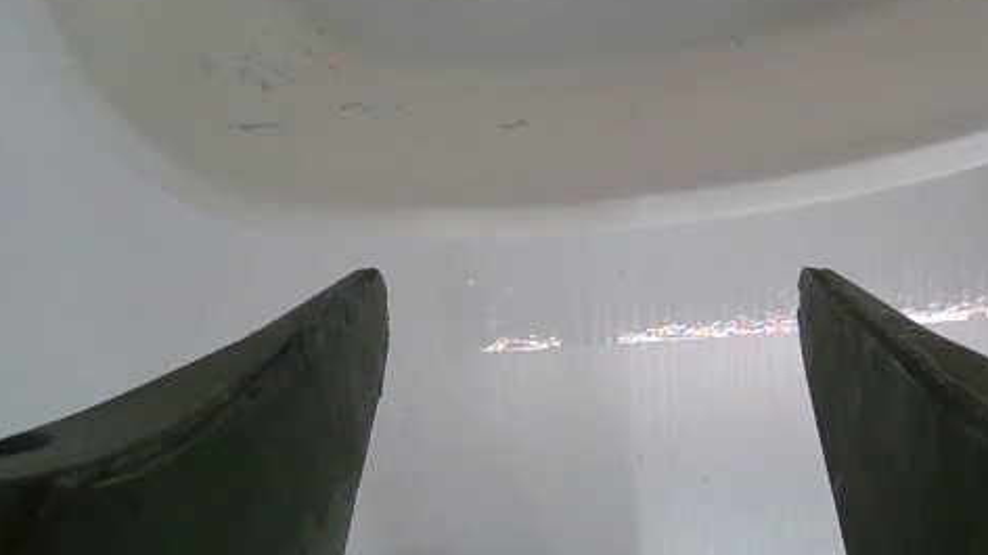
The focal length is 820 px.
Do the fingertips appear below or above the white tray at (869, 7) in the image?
below
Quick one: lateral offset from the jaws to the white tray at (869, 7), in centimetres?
right by 8.3 cm
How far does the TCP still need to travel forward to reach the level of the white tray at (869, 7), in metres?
0.117 m
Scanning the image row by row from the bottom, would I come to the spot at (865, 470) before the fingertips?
yes
